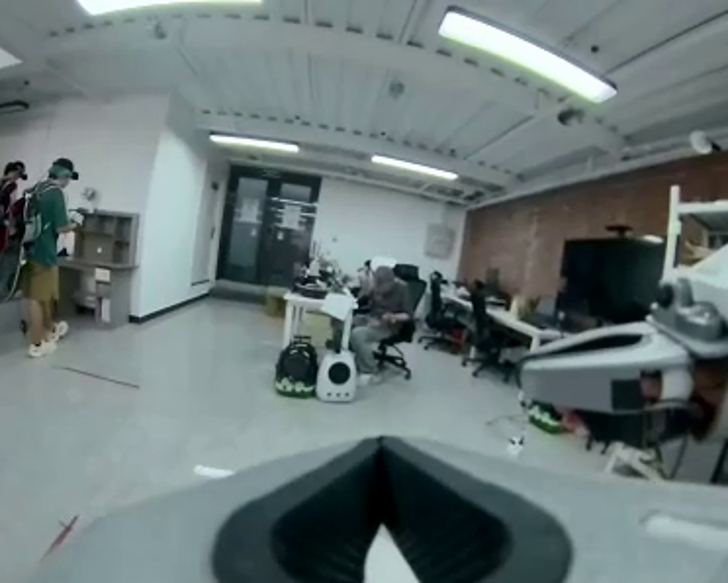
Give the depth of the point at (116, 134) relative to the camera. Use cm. In camera coordinates, the point at (116, 134) has a depth of 269.0 centimeters.
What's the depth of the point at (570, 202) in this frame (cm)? The point at (570, 202) lies at roughly 302.5 centimeters from the camera.
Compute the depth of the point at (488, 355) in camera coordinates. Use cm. The estimated depth of the point at (488, 355) from the camera is 367.8 centimeters.
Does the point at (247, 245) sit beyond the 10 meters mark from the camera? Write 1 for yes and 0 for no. 0
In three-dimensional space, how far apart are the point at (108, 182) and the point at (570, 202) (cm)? The 3D distance between the point at (108, 182) and the point at (570, 202) comes to 547.9 centimeters.
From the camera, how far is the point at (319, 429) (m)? The point at (319, 429) has a depth from the camera of 1.831 meters.
